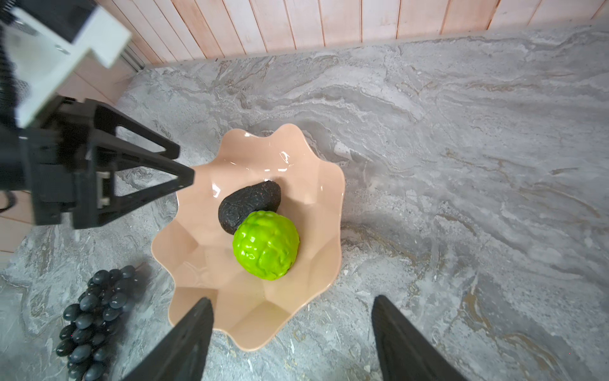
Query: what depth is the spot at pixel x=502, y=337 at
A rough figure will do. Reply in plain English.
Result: Its depth is about 19 cm.
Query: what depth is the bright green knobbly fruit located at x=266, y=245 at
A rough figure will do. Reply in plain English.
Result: Its depth is about 22 cm.
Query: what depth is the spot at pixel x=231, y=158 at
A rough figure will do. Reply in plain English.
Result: Its depth is about 33 cm.
